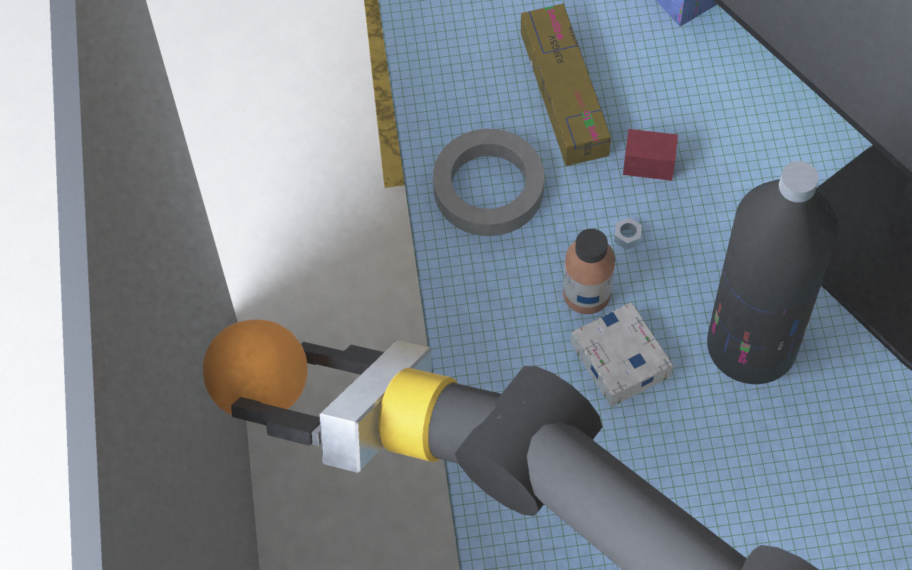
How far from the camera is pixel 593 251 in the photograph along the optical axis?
1.687 m

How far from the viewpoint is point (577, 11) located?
1.940 metres

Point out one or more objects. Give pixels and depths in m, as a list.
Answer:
- bottle (771, 276): 1.542 m

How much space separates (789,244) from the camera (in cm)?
151.3

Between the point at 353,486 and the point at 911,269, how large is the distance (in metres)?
0.988

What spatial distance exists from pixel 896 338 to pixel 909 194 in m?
0.138

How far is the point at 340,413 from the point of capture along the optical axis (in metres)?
1.365

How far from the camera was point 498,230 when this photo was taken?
1.806 metres

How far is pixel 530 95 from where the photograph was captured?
6.206 feet

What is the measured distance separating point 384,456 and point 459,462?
117.0 cm

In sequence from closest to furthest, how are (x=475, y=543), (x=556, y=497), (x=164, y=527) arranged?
(x=556, y=497)
(x=164, y=527)
(x=475, y=543)

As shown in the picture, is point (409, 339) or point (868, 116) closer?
point (868, 116)

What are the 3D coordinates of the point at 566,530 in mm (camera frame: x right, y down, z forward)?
(102, 226, 1669)

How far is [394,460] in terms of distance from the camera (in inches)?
99.58

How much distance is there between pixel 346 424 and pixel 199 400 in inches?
25.39

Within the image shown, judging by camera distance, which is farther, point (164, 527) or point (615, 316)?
point (615, 316)

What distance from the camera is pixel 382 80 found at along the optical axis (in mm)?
2484

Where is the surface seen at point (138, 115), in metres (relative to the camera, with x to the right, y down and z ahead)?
(-0.306, -0.163, 1.748)
